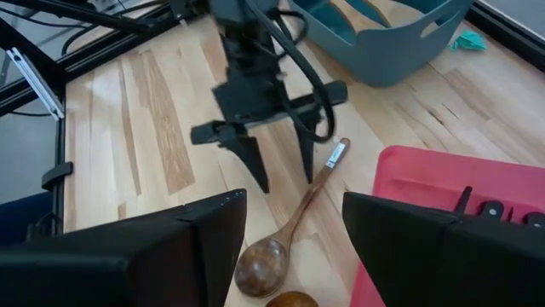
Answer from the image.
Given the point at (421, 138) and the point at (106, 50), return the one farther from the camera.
the point at (106, 50)

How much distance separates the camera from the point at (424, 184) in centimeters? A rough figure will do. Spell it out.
thirty-three centimetres

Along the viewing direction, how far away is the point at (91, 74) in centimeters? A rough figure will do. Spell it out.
sixty-three centimetres

